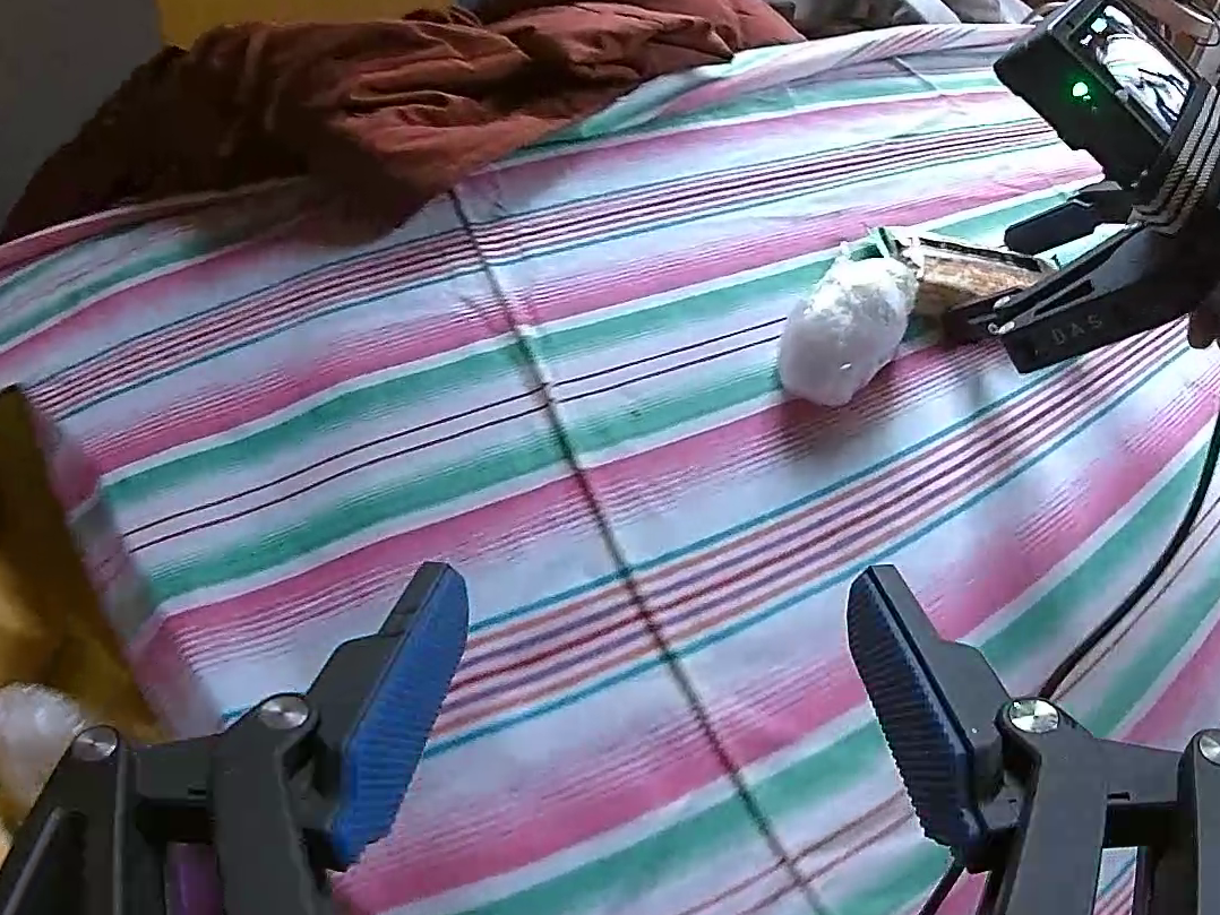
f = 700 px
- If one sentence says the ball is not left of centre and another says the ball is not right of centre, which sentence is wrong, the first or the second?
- the second
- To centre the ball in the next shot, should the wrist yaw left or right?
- right
